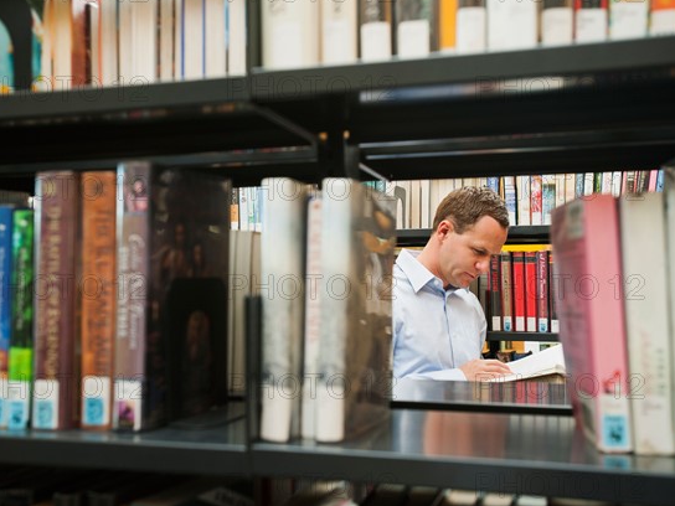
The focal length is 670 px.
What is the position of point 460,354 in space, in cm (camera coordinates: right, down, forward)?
(49, 40, 265)

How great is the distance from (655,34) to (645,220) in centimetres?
20

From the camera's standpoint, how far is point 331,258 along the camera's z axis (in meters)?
0.77

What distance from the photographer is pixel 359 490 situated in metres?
1.04

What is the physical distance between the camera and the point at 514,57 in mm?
696

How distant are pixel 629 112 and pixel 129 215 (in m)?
0.70

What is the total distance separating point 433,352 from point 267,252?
6.07 ft

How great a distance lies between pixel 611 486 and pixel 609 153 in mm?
554

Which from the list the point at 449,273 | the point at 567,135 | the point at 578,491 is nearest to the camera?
the point at 578,491

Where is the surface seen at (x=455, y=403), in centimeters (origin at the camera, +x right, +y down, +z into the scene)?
(18, 23, 102)

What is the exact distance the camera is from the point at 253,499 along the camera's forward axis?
1.00 metres

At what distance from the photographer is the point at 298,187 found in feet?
2.60

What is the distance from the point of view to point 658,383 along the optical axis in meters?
0.71

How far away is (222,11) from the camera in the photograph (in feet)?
3.02

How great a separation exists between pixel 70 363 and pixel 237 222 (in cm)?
251

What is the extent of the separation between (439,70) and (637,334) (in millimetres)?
359

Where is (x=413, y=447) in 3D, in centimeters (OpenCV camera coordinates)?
(9, 22, 77)

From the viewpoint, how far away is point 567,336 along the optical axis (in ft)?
2.86

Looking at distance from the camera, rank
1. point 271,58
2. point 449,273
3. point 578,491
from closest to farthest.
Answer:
point 578,491, point 271,58, point 449,273

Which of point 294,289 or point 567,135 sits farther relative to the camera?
point 567,135

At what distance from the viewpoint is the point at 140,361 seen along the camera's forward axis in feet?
2.72

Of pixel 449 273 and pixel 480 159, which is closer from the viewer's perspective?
pixel 480 159
